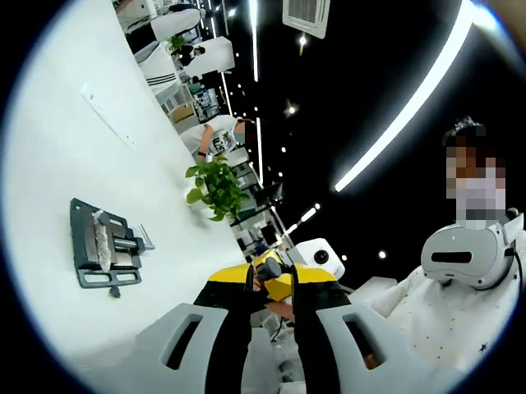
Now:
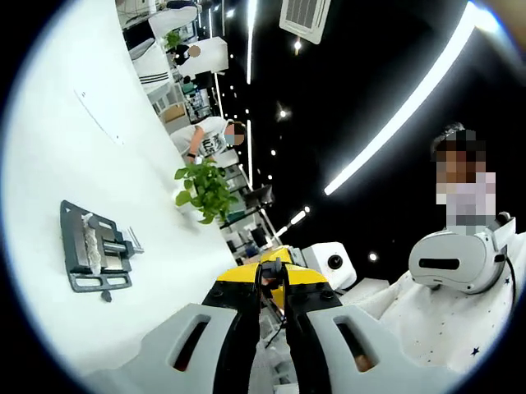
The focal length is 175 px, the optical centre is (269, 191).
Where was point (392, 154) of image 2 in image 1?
[401, 149]
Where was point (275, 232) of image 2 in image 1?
[285, 230]
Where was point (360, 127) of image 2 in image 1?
[369, 123]
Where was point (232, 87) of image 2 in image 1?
[239, 85]
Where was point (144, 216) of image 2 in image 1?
[155, 213]
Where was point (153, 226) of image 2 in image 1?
[164, 224]
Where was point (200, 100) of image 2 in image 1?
[208, 100]
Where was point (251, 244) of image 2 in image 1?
[261, 241]
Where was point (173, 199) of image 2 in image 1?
[183, 196]
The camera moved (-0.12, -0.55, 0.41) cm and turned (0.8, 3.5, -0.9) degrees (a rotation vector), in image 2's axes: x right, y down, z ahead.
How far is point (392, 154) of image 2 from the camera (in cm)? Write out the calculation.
Same point in image 1: (401, 149)
Lens distortion: too large to triangulate
Estimated depth ≈ 183.8 cm
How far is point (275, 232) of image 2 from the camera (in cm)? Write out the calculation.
Same point in image 1: (285, 230)
Lens distortion: small
Corrected for the turn = (285, 230) rotated by (-0.8, -3.5, 0.9) degrees = (274, 233)
Shift in x = 274 − 275 = -1 px, too small to triangulate
Estimated depth ≈ 552.5 cm
